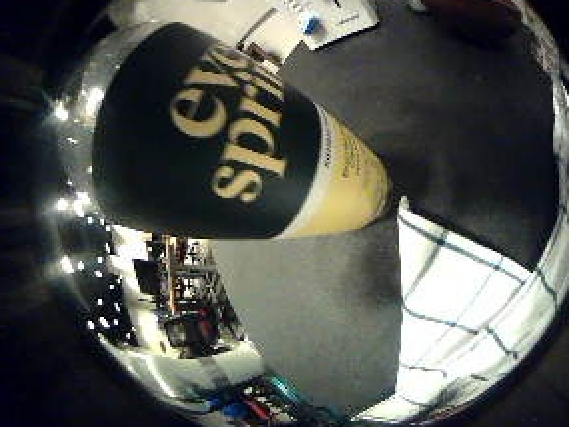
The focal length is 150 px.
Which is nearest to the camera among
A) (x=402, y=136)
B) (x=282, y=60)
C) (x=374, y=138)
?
(x=402, y=136)

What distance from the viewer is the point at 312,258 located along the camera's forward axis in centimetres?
16.2

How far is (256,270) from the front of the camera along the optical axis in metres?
0.238

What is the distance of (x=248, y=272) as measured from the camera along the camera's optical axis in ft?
0.833

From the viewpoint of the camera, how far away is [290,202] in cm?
4.5

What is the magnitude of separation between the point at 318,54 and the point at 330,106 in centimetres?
17.7

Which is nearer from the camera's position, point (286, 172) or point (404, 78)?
point (286, 172)

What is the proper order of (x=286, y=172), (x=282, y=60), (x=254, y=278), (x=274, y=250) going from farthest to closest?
(x=282, y=60) → (x=254, y=278) → (x=274, y=250) → (x=286, y=172)

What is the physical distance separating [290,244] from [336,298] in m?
0.080

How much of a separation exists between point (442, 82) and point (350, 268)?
212mm

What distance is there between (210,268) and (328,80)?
2083 millimetres

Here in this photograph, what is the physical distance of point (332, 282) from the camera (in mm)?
142

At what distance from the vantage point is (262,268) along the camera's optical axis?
0.226m

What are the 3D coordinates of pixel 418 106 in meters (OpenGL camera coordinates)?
(0.123, 0.095, -0.078)

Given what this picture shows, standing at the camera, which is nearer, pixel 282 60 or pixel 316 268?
pixel 316 268

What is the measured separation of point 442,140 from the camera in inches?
2.64

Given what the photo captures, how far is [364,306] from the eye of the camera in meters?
0.116

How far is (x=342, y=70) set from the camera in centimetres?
14.3

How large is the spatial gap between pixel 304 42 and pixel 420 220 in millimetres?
492

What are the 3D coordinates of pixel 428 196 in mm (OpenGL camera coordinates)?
(109, 7, -81)

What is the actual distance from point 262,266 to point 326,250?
11.5 cm

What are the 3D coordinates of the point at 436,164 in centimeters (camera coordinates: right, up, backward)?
(11.8, 3.2, -7.4)
